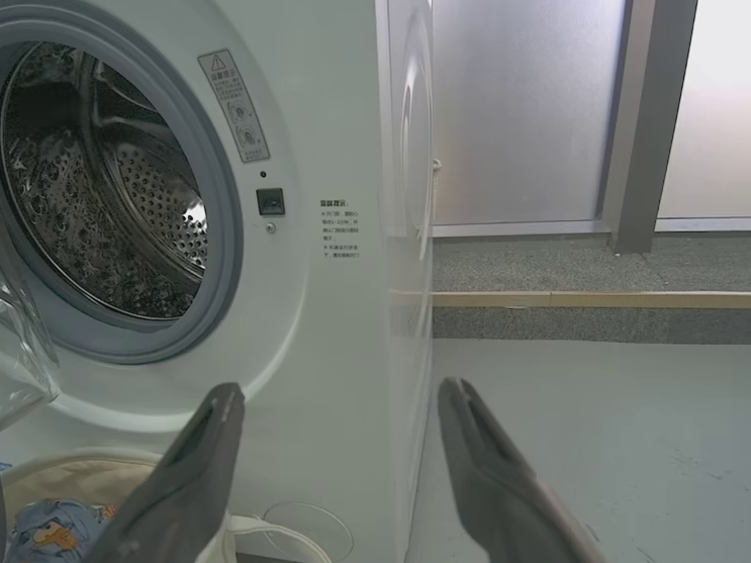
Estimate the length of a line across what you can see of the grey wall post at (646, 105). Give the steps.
Actual size ≈ 14.5 cm
Opposite edges: (613, 100), (677, 110)
Apparent size = √((677 − 613)² + (110 − 100)²) = 65 px
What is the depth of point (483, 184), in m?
1.338
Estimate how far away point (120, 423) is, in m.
0.577
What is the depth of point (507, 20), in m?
1.157
